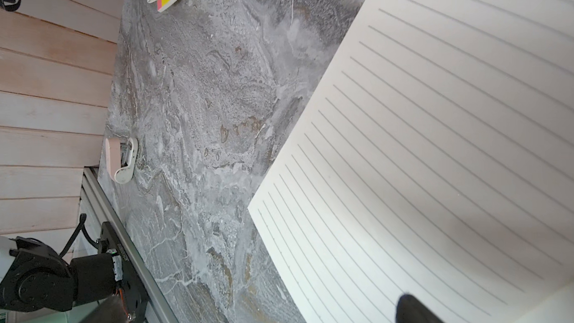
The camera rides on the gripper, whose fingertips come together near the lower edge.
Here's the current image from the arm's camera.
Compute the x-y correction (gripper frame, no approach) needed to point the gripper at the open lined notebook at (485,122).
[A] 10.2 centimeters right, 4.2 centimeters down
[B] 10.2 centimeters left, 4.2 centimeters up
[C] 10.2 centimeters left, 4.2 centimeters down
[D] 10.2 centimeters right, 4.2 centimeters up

D

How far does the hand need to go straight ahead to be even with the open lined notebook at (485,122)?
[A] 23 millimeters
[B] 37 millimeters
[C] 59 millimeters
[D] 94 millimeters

C

